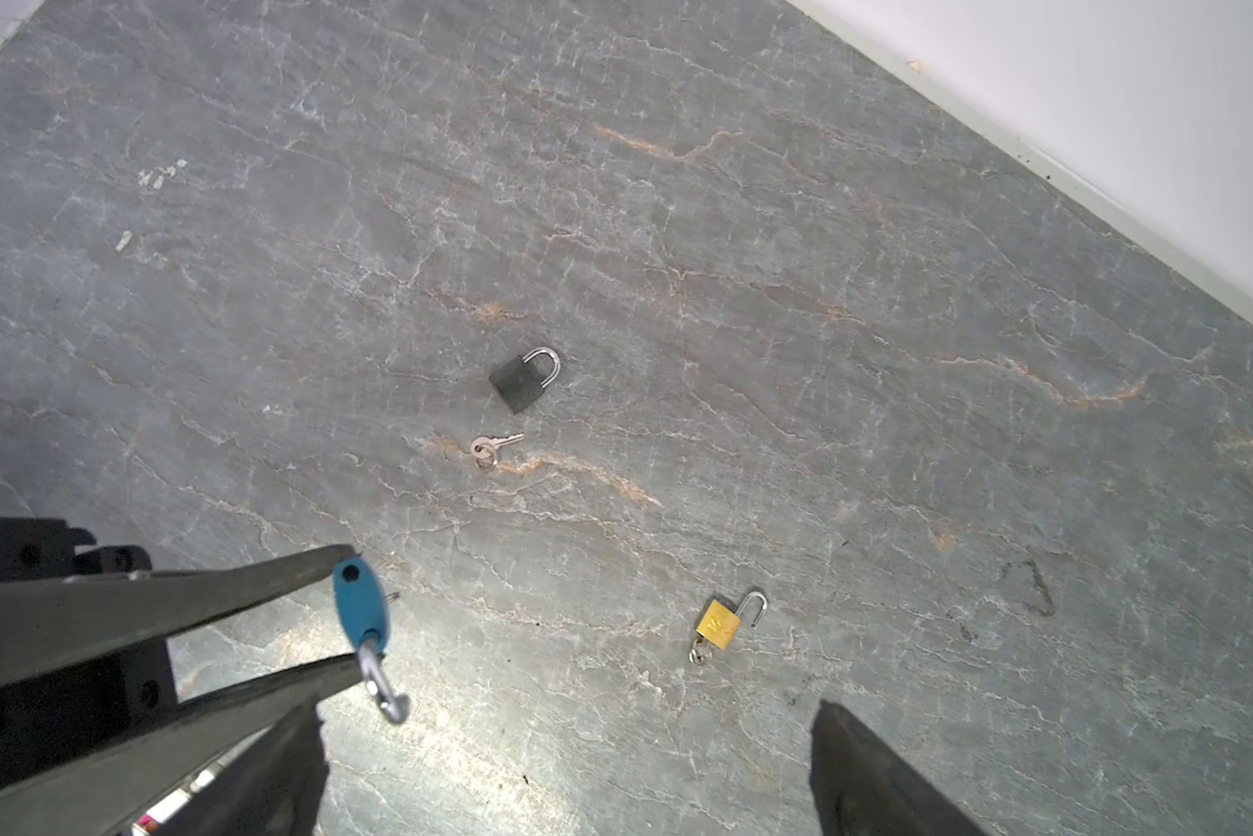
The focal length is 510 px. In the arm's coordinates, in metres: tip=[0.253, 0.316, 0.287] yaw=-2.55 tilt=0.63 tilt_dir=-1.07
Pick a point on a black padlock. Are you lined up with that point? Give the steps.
Black padlock: at (523, 380)
Where the gripper would land, going straight down: (537, 584)
Error right in the image ≈ -0.011 m
Error up in the image ≈ 0.136 m
Image right, in the arm's axes = (cos(yaw), sin(yaw)) = (cos(-2.55), sin(-2.55)) = (-0.830, -0.558)
Image up, in the arm's axes = (-sin(yaw), cos(yaw)) = (0.558, -0.830)
Move = error right × image right + error up × image up = -0.011 × (-0.830, -0.558) + 0.136 × (0.558, -0.830) = (0.085, -0.107) m
Goal = tip + move = (0.253, 0.316) + (0.085, -0.107) = (0.338, 0.209) m
Length of the move = √(0.085² + (-0.107)²) = 0.137 m
Lined up (within 0.02 m)? 0.137 ≥ 0.02, so no
